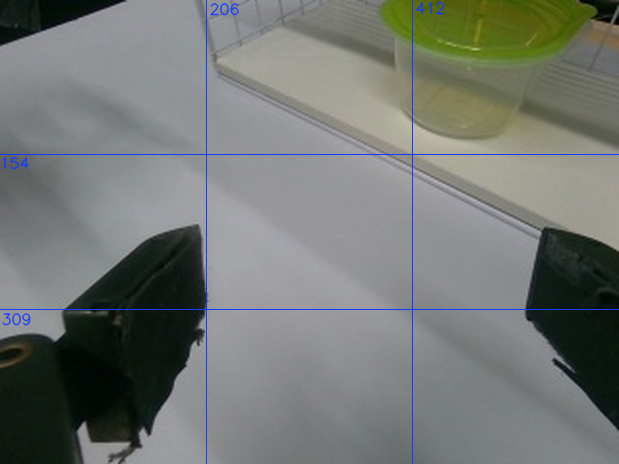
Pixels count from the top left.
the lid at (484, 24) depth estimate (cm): 24
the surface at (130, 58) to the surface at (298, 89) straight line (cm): 18
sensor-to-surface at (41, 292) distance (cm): 22
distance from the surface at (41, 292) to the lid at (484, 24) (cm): 28
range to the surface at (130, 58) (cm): 38
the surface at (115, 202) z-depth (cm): 26
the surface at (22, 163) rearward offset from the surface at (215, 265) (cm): 7
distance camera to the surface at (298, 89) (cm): 31
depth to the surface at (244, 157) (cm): 28
